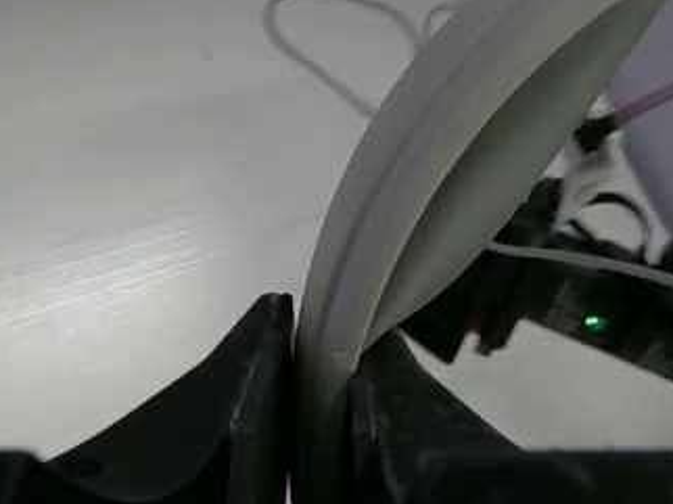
How far off is the point at (47,266) from whoever took this picture?
(A) 0.05 metres
(B) 0.55 metres
(C) 0.12 metres
(D) 0.25 metres
Answer: B
The point at (667,159) is how far from the camera?
(A) 1.80 metres
(B) 0.89 metres
Answer: B
Depth to the point at (111,80), please.
(A) 1.34 metres
(B) 0.62 metres
(C) 2.88 metres
(D) 6.19 metres
Answer: B
